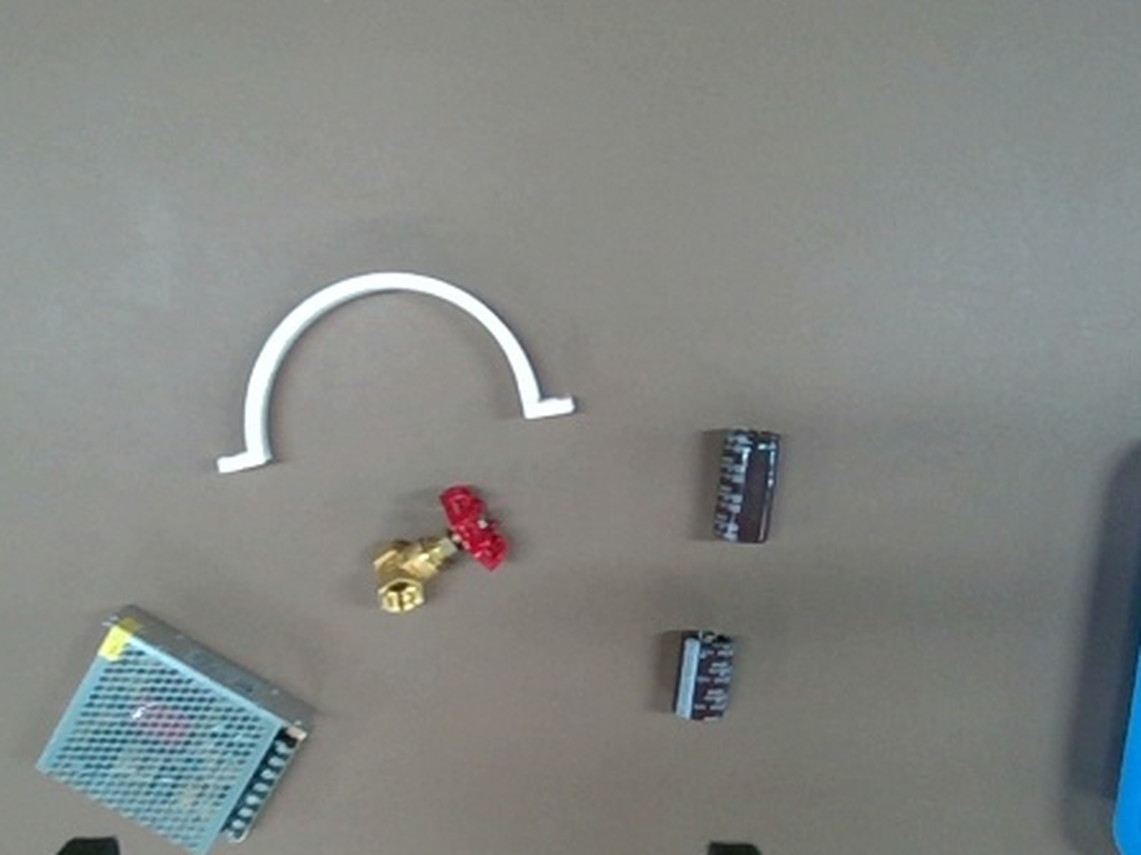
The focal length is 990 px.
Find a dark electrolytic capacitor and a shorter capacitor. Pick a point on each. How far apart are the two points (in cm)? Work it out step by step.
Dark electrolytic capacitor: pixel (749, 475), depth: about 54.1 cm
Shorter capacitor: pixel (708, 652), depth: about 55.9 cm
Gap across the image: about 10.0 cm
Depth gap = 55.9 - 54.1 = 1.8 cm
Straight-line distance = sqrt(gap across the image^2 + depth gap^2) = sqrt(10.0^2 + 1.8^2) = 10.2 cm
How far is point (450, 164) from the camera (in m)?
0.54
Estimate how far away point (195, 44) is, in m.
0.53
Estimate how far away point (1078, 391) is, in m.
0.56
